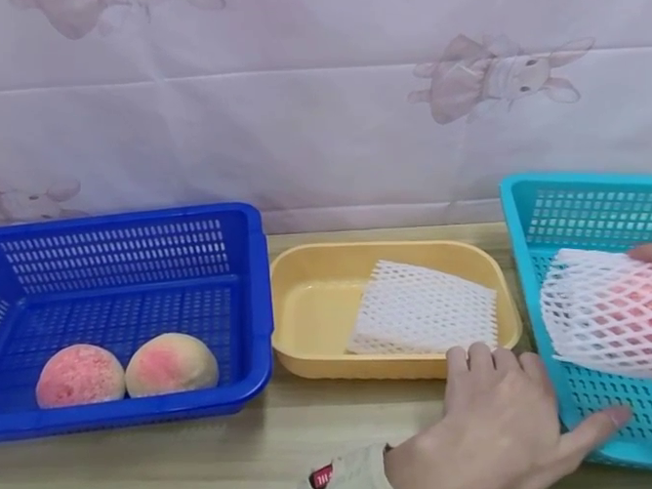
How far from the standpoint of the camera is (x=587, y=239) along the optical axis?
587mm

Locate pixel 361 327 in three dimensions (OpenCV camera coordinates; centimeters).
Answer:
(3.5, 9.1, 46.7)

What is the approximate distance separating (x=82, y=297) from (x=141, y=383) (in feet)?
0.732

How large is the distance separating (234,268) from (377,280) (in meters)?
0.182

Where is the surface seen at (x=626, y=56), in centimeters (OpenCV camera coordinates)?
(32.4, -22.5, 51.9)

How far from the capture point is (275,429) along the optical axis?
0.430 m

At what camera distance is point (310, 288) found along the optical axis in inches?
20.56

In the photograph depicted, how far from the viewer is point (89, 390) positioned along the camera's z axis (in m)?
0.395

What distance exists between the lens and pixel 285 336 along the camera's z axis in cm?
49.8

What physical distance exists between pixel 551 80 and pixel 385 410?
432 mm

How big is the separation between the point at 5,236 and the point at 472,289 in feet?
1.709

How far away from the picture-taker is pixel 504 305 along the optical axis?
46.3cm

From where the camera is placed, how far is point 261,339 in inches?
15.26

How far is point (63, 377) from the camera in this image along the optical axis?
393mm

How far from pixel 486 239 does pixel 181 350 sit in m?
0.427

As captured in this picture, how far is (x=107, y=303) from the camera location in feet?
1.813

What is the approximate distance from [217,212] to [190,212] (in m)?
0.032

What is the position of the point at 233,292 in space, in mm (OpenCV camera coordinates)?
(-112, 64, 560)
